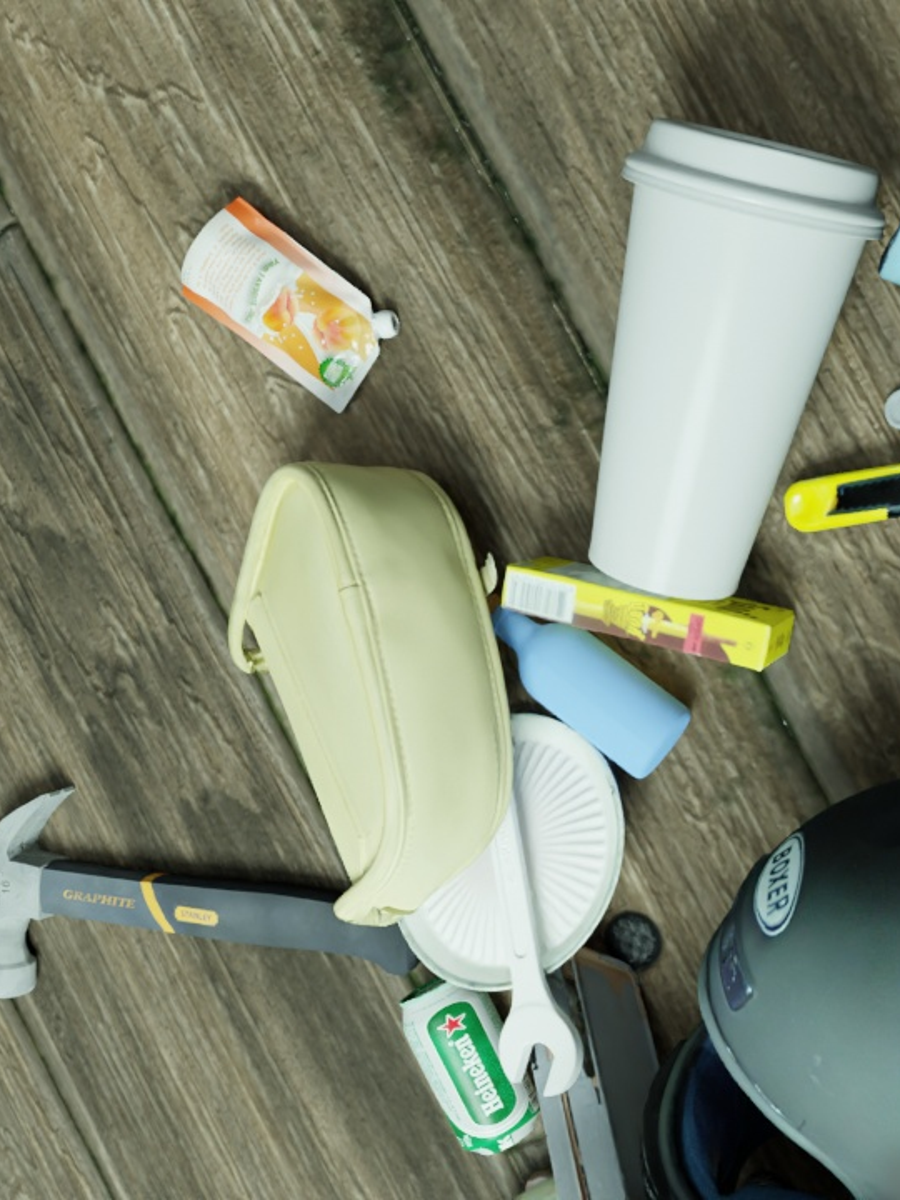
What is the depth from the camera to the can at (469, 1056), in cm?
89.7
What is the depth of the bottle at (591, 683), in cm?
85.0
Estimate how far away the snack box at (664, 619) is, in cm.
82.5
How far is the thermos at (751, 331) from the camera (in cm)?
77.2
